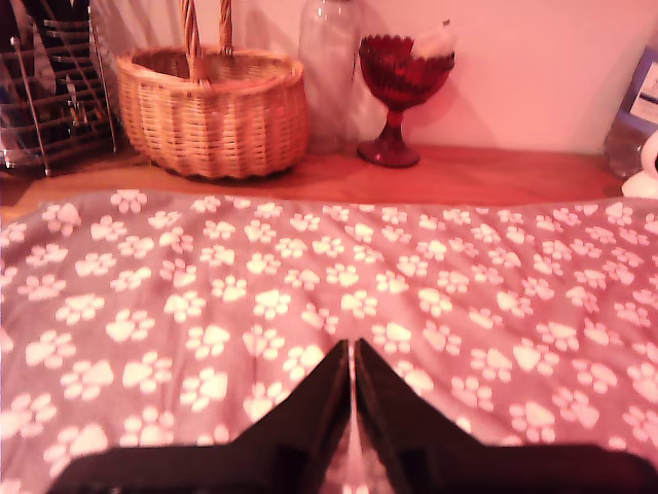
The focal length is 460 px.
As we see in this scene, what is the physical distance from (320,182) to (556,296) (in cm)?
30.1

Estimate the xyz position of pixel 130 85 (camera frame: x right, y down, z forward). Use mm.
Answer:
(-217, -178, 502)

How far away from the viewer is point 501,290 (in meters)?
0.44

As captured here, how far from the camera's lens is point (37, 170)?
532 millimetres

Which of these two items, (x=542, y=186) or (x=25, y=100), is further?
(x=542, y=186)

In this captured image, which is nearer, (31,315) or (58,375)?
(58,375)

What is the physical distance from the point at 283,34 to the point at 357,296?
40.2 centimetres

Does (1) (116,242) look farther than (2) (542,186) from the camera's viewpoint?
No

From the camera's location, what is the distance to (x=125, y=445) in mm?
277

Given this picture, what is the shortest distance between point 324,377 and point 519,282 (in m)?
0.39

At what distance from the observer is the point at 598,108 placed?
0.73 metres

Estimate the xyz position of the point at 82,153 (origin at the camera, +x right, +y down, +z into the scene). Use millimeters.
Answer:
(-304, -119, 569)

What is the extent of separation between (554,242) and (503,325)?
17.7 centimetres

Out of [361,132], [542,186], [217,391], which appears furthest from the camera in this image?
[361,132]

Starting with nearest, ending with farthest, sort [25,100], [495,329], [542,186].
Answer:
[495,329], [25,100], [542,186]

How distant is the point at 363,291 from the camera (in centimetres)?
41.6

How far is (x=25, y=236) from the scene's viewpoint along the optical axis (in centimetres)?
41.4

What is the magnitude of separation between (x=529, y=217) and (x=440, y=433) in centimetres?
53.9

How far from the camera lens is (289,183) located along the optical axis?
57.6 centimetres

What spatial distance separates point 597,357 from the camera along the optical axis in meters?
0.38

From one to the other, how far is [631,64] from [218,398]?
75.3cm

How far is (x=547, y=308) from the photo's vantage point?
0.42m

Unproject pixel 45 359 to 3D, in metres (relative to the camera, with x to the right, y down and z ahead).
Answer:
(-0.197, 0.074, 0.321)
